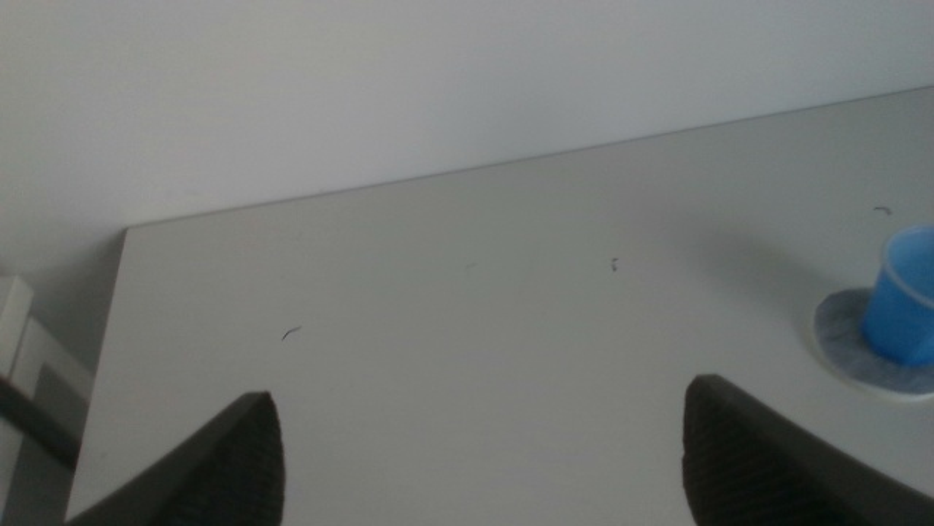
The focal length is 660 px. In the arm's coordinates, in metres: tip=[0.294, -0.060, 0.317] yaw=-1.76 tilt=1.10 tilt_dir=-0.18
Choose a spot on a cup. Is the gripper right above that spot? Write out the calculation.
Cup: pixel (909, 310)
Going straight down, the gripper lands: below the picture
Gap right in the picture ≈ 0.261 m
Gap up in the picture ≈ 0.189 m
Picture right, in the arm's axes = (cos(yaw), sin(yaw)) = (cos(-1.76), sin(-1.76)) = (-0.188, -0.982)
Picture up, in the arm's axes = (-sin(yaw), cos(yaw)) = (0.982, -0.188)
Move = gap right × picture right + gap up × picture up = 0.261 × (-0.188, -0.982) + 0.189 × (0.982, -0.188) = (0.137, -0.292) m
New position = tip + move = (0.294, -0.060) + (0.137, -0.292) = (0.431, -0.352) m
Length of the move = √(0.137² + (-0.292)²) = 0.323 m
Lined up (within 0.02 m)? 0.323 ≥ 0.02, so no
